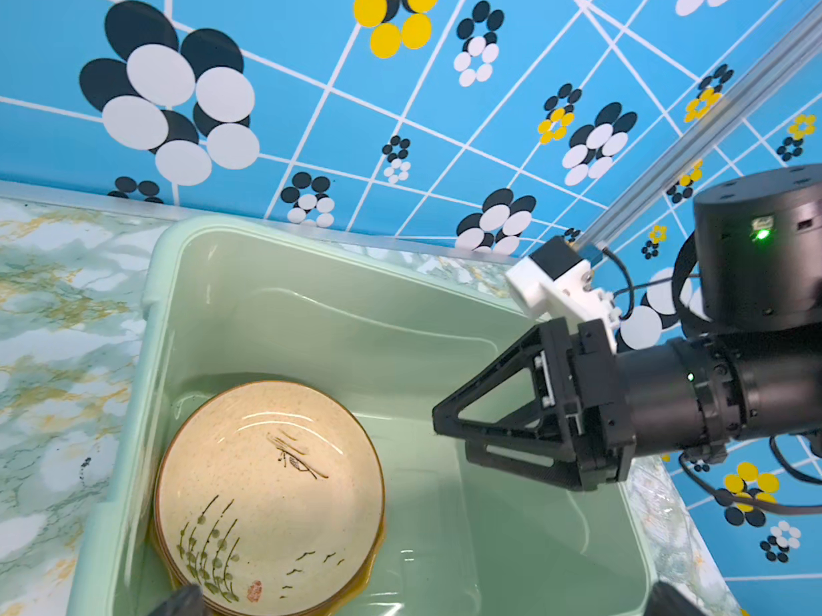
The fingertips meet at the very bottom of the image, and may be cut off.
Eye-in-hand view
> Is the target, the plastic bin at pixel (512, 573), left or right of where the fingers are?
Right!
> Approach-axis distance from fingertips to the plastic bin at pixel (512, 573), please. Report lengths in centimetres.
23.9 cm ahead.
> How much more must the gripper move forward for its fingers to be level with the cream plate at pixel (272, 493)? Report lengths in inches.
9.0 in along the approach axis.
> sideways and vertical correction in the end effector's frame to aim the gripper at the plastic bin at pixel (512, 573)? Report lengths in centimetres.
You'd move 9.5 cm right and 29.1 cm down.
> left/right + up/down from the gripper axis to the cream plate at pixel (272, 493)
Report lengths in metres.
It's 0.122 m left and 0.182 m down in the gripper's frame.
